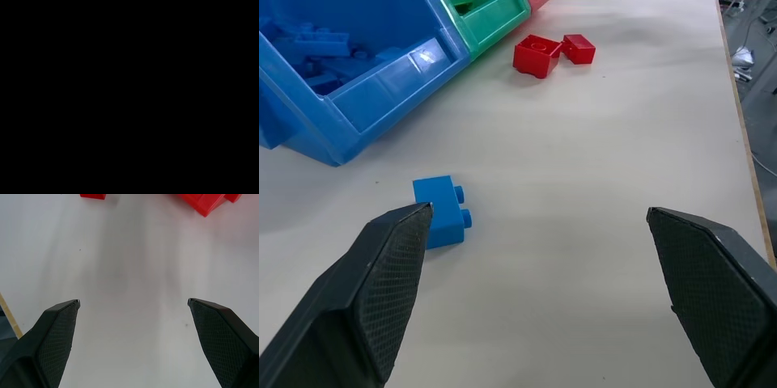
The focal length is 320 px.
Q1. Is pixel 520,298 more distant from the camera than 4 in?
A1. yes

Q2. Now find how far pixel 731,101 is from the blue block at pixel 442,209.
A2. 11.0 in

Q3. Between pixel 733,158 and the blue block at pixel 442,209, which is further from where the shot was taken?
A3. pixel 733,158

